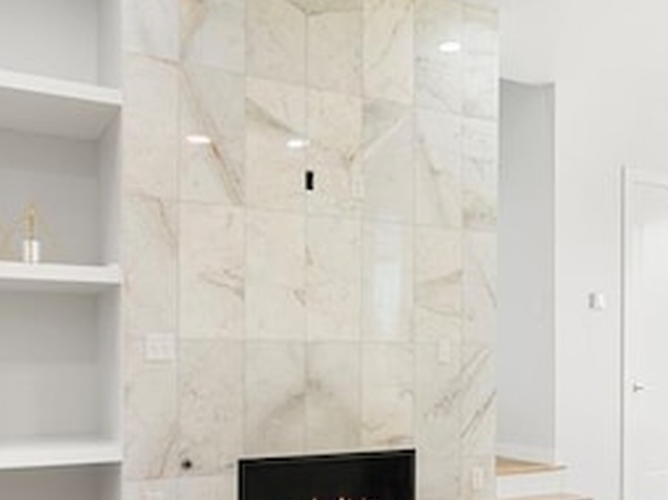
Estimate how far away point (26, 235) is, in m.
3.672
